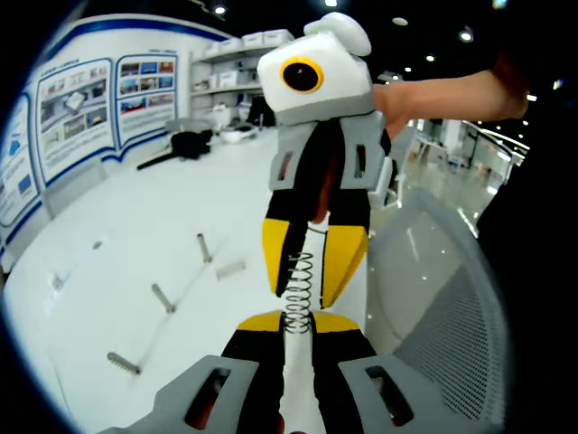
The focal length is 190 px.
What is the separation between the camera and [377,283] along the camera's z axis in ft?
0.979

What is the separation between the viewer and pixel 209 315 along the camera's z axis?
22.8 cm

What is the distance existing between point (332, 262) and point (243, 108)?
2.728 metres

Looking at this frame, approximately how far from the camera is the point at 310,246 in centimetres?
36.5

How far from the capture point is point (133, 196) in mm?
485

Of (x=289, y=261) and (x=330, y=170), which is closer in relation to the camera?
(x=289, y=261)

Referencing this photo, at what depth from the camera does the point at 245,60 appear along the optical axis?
8.423 ft

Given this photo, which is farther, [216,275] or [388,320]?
[216,275]

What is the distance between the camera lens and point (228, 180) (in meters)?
0.593

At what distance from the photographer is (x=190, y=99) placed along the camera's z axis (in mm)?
2090

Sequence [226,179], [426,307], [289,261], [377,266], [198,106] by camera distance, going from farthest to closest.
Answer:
[198,106] → [226,179] → [377,266] → [426,307] → [289,261]

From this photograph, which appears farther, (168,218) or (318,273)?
(168,218)

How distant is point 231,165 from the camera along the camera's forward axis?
72.2cm

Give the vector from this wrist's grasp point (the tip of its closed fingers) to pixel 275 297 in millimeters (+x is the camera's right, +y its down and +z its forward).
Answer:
(-29, 53, 150)

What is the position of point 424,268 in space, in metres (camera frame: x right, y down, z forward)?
(0.202, 0.073, 0.237)

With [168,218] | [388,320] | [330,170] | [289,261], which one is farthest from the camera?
[168,218]

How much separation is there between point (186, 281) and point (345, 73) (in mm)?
331

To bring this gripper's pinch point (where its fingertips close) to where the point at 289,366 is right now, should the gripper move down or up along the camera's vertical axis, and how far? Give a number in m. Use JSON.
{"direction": "down", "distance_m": 0.115}

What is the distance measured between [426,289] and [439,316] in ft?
0.167

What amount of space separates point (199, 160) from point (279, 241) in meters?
0.836

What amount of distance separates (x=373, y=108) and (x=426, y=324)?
0.856 feet

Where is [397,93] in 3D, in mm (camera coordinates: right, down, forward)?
(106, -128, 139)

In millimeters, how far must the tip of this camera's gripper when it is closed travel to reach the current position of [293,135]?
130

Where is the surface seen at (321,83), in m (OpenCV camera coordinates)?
(0.018, -0.085, 0.095)

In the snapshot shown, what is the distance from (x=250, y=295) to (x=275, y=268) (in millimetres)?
178

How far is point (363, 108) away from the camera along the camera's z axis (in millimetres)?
108

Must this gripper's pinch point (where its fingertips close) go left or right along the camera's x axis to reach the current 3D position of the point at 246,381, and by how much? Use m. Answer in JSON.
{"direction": "left", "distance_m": 0.018}
